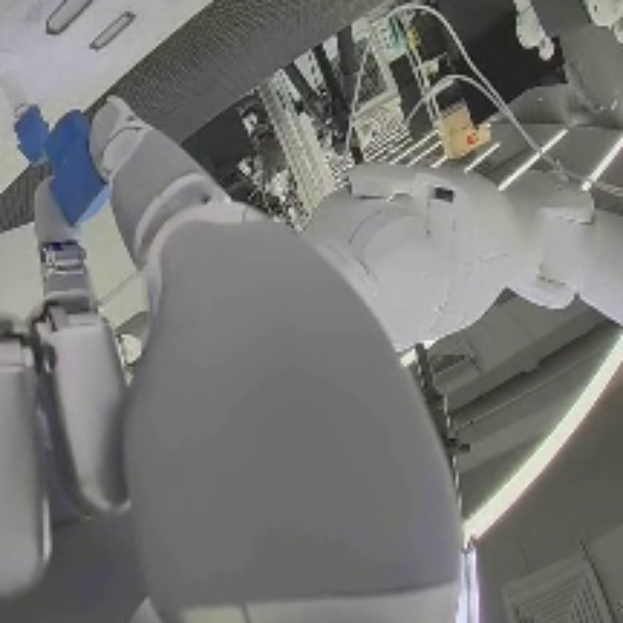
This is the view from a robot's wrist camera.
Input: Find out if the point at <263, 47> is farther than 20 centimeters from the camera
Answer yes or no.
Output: Yes.
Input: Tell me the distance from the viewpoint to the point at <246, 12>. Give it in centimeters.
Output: 27.5 centimeters.
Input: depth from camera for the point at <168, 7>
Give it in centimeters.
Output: 17.2 centimeters.
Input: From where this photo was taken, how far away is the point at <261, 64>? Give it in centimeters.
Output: 46.7 centimeters.
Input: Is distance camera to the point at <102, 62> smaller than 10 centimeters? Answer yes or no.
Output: No.
